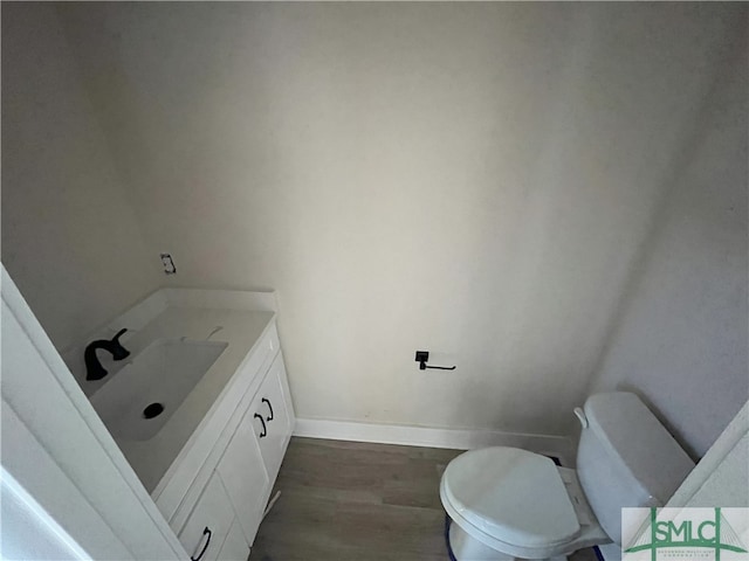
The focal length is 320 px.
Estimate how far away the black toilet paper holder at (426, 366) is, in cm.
152.6
